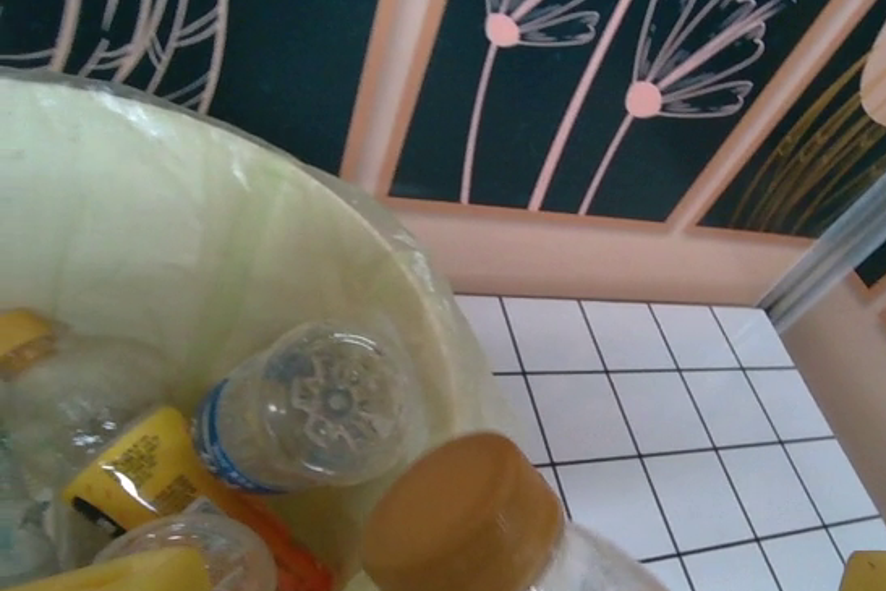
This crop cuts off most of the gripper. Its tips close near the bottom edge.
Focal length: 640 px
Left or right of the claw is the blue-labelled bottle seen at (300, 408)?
Left, that's it.
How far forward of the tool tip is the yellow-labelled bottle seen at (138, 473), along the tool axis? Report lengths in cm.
16.8 centimeters from the fingertips.
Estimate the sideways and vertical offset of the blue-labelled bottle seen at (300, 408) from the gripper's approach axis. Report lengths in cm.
Move 8.3 centimeters left and 5.5 centimeters down.
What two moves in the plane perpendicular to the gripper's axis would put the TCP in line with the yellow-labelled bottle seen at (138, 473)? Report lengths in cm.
Go 17.7 centimeters left and 11.1 centimeters down.
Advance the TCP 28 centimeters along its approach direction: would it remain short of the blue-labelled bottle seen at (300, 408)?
No.
